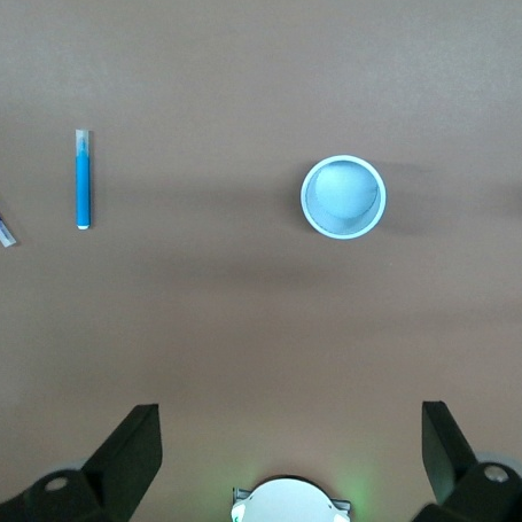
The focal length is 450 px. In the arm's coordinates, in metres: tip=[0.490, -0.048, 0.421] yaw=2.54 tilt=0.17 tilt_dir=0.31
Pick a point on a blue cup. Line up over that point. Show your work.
Blue cup: at (344, 196)
Where the gripper would land: (344, 213)
Offset right in the picture ≈ 0.000 m
Offset up in the picture ≈ 0.022 m
Picture right, in the arm's axes = (cos(yaw), sin(yaw)) = (cos(2.54), sin(2.54)) = (-0.824, 0.566)
Picture up, in the arm's axes = (-sin(yaw), cos(yaw)) = (-0.566, -0.824)
Move = offset right × picture right + offset up × picture up = 0.000 × (-0.824, 0.566) + 0.022 × (-0.566, -0.824) = (-0.012, -0.018) m
Goal = tip + move = (0.490, -0.048) + (-0.012, -0.018) = (0.478, -0.066) m
Length of the move = √((-0.012)² + (-0.018)²) = 0.022 m
Lined up already (within 0.02 m)? 0.022 ≥ 0.02, so no
